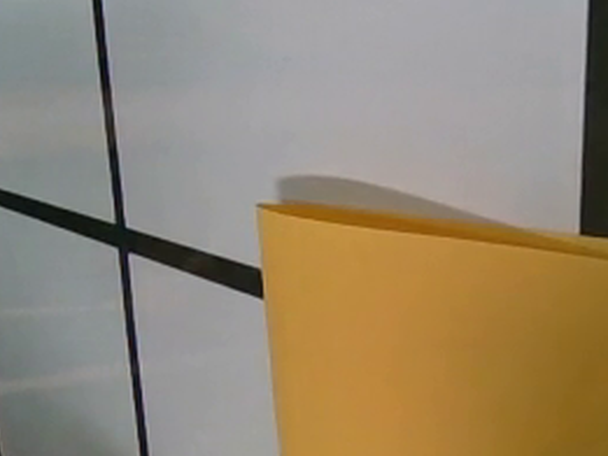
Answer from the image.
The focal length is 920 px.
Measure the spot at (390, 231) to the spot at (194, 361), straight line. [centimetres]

5.8 cm

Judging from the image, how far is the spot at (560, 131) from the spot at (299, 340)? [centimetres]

4.6 cm

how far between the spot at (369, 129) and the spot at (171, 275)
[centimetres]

5.7 cm

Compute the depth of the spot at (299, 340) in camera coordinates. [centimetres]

10.9 cm

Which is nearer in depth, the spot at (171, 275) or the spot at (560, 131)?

the spot at (560, 131)

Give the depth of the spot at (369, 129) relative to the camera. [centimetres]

9.7 cm

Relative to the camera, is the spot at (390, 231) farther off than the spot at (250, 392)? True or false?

false

